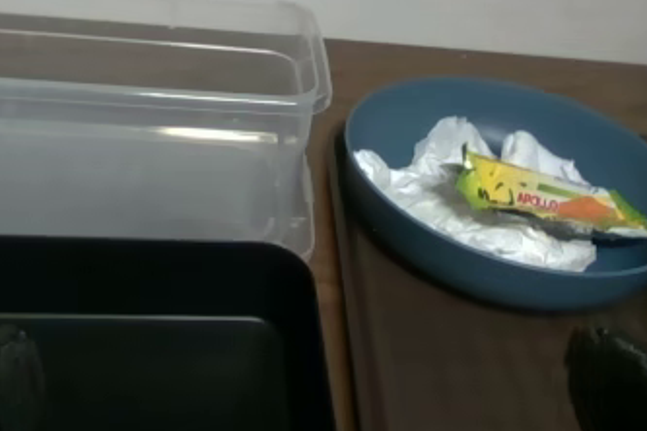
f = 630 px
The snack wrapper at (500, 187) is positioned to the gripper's right.
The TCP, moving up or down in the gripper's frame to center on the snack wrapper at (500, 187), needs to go 11.2 centimeters down.
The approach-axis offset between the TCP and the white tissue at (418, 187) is 27.1 centimeters.
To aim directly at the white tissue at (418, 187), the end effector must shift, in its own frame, down.
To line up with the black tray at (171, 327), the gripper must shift left.
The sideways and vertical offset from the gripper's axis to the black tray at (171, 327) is 6.0 centimeters left and 14.1 centimeters down.
